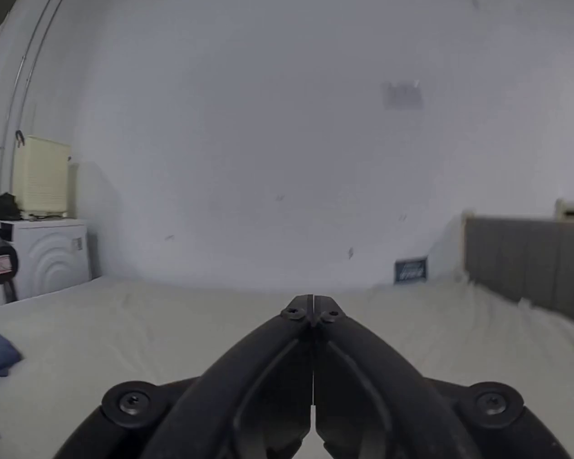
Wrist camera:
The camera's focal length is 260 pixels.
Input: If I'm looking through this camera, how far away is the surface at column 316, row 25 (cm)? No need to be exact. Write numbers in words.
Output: one hundred fifteen centimetres
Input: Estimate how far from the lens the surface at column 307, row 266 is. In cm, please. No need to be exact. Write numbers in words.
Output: one hundred twenty-eight centimetres
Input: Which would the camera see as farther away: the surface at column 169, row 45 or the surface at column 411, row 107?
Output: the surface at column 169, row 45
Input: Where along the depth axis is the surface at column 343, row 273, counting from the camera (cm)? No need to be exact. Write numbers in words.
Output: one hundred twenty-six centimetres
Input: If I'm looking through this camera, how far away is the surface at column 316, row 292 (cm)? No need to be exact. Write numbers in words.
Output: one hundred twenty-eight centimetres
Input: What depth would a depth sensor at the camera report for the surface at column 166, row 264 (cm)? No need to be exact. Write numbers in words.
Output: one hundred forty centimetres
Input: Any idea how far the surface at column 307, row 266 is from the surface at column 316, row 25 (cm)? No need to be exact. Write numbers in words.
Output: one hundred thirty-six centimetres
